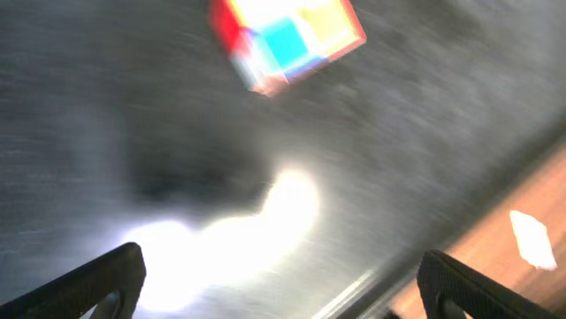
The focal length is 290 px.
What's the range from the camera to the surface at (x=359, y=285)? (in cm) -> about 21.1 cm
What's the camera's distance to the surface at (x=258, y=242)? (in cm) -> about 19.1 cm
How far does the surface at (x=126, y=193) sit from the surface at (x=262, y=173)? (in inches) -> about 3.2 in
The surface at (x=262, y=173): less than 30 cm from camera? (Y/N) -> Y
